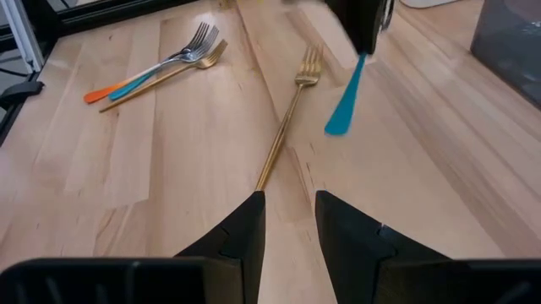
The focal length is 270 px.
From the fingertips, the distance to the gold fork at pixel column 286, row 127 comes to 0.18 meters.
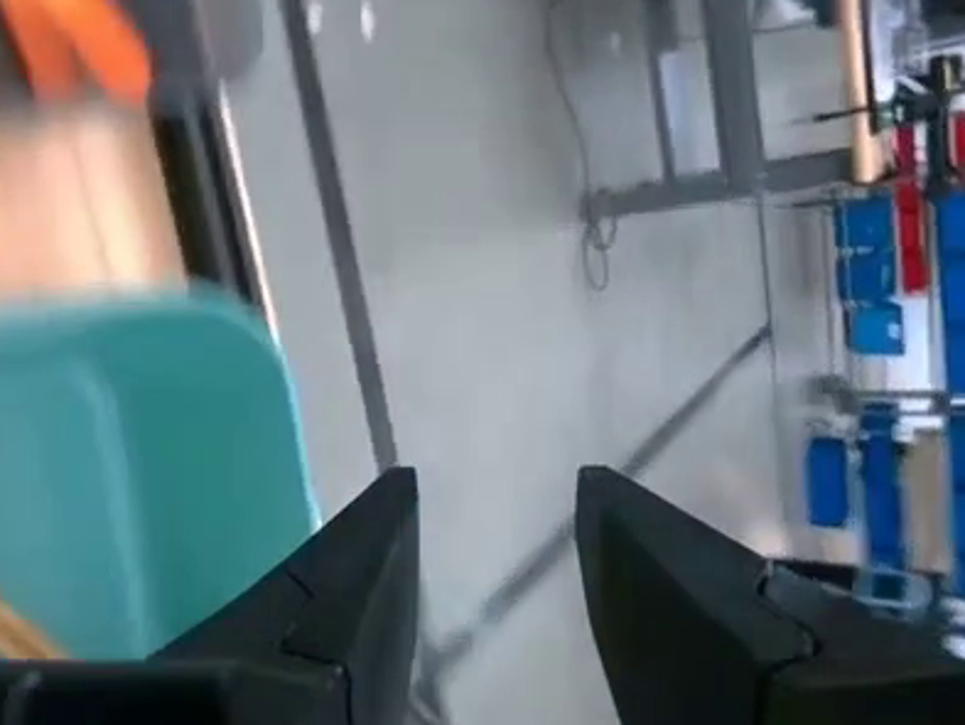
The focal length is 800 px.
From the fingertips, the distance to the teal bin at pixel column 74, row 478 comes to 0.21 meters.
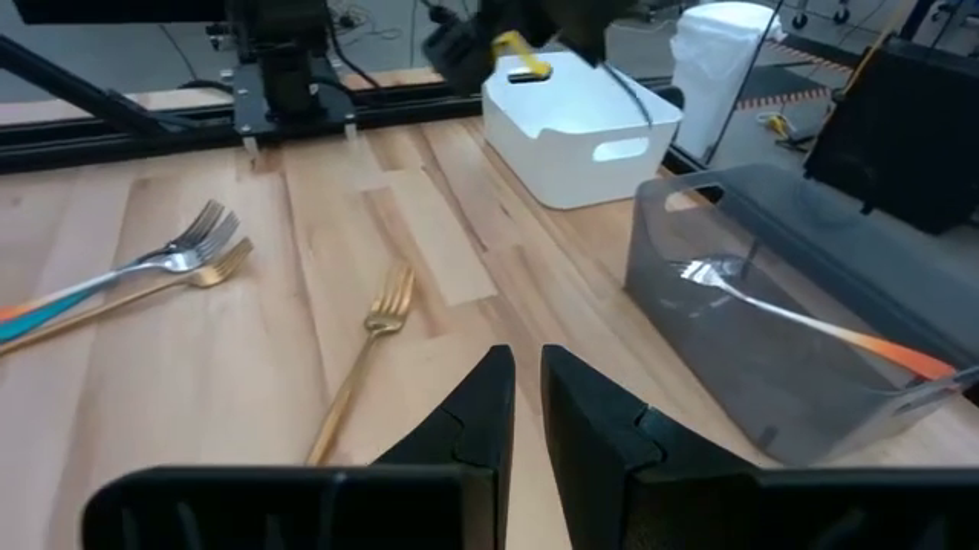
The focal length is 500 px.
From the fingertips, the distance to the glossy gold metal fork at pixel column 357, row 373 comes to 0.23 meters.
